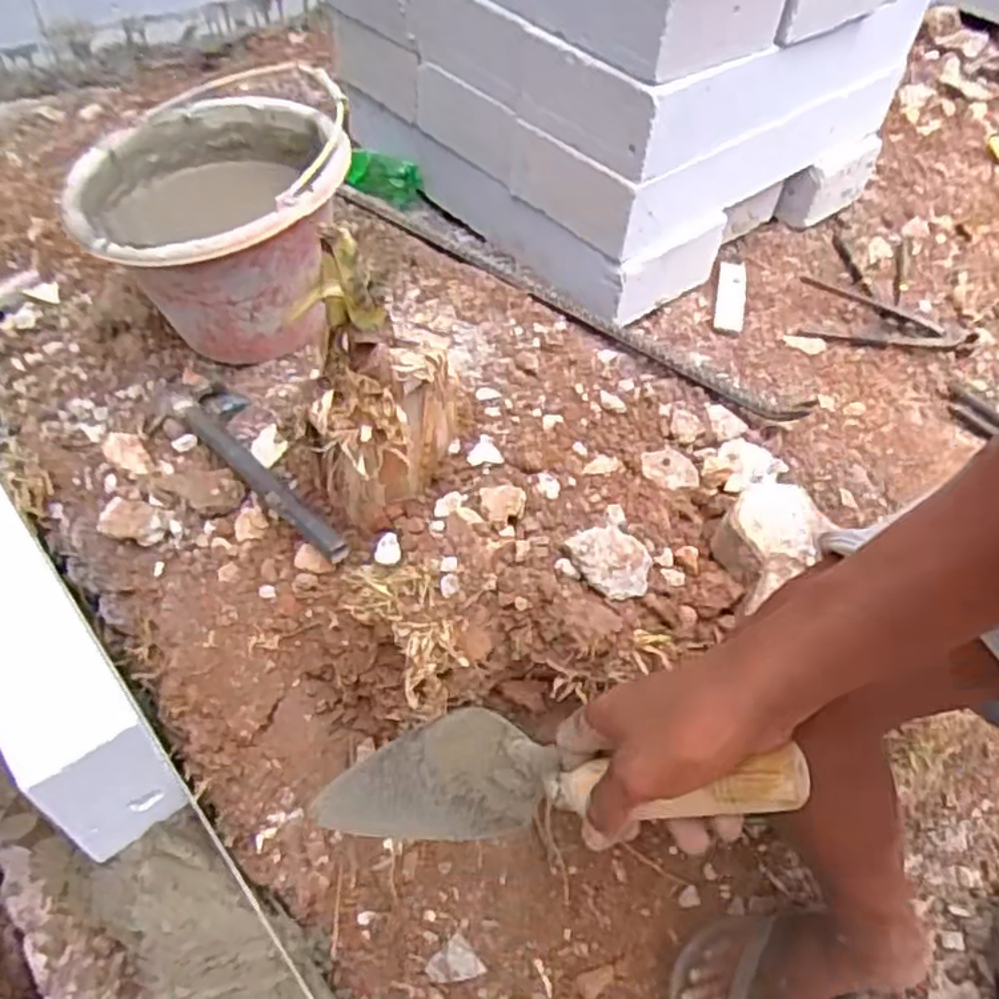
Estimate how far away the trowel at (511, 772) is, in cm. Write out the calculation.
Endpoints: (318, 794), (811, 794)
Physical size ≈ 29.4 cm
Apparent size = 811 - 318 = 493 px
Focal length ≈ 800 px
Depth = focal length * physical size / apparent size = 800 * 29.4 / 493 = 47.7 cm
